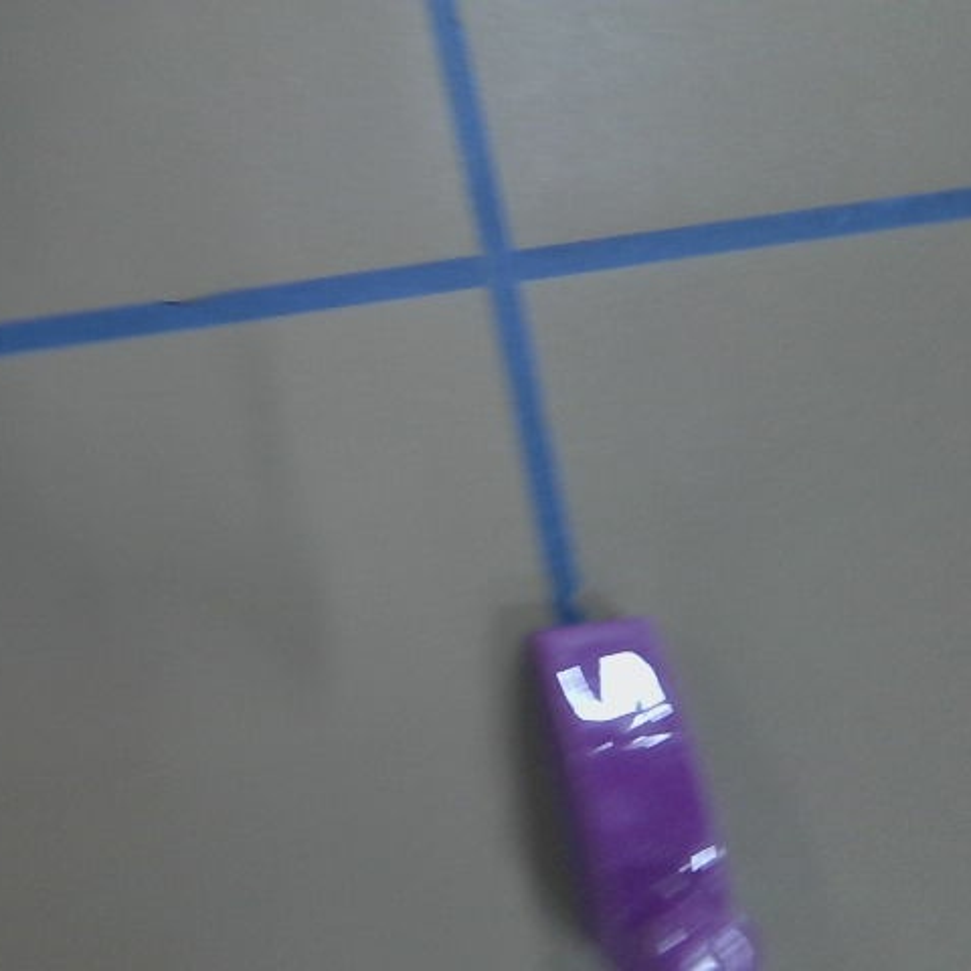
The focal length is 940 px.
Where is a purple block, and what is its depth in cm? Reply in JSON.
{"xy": [648, 850], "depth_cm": 24.4}
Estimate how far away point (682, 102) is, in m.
0.294
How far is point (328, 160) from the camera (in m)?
0.290
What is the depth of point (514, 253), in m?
0.289
